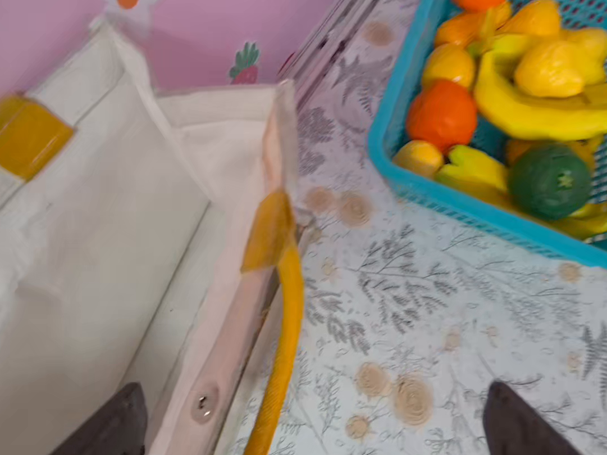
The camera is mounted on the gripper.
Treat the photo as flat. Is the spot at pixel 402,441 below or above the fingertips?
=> below
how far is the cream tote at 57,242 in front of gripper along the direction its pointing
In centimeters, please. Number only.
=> 15.4
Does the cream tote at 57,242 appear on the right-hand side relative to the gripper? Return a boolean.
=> false
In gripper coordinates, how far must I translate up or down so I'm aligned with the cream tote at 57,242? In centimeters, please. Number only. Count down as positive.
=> 5.8
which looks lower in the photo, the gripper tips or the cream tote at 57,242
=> the gripper tips
